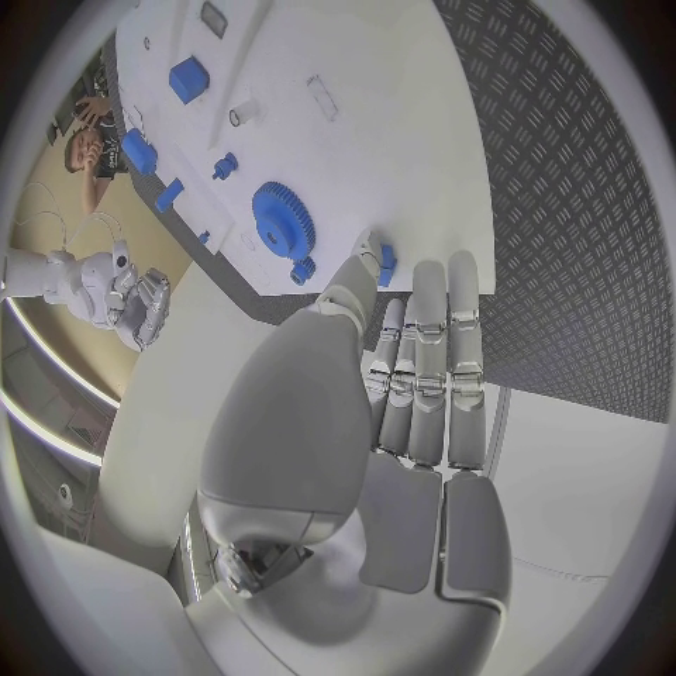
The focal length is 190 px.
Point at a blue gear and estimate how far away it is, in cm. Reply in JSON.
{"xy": [282, 217], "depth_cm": 12.6}
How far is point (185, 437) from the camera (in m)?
0.94
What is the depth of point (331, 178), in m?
0.10
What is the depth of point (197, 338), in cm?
108.4
